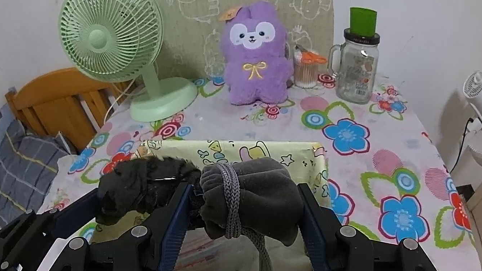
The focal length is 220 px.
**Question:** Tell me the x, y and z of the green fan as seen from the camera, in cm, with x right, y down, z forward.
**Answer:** (-21.2, -17.7, 27.4)

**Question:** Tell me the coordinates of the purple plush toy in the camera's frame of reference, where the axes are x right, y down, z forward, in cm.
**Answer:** (2.8, -12.1, 40.7)

